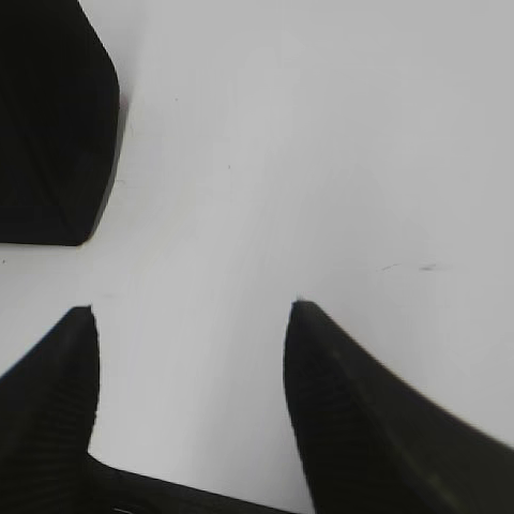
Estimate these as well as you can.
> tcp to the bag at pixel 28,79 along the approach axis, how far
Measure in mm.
230
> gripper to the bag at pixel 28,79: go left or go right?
left
